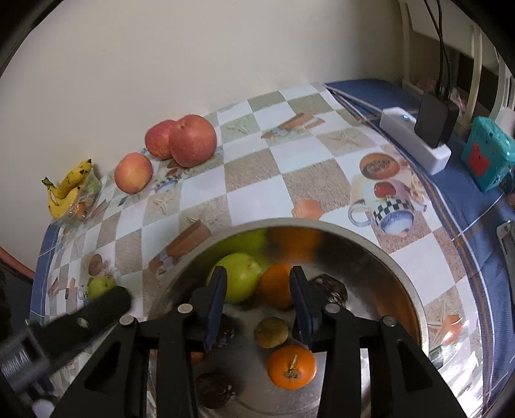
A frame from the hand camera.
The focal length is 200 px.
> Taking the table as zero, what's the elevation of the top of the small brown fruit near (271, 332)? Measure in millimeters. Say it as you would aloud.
twenty-five millimetres
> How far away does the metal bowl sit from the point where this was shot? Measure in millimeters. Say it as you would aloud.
one hundred twenty-nine millimetres
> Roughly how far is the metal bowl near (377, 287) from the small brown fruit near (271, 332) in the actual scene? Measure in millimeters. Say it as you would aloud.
ninety millimetres
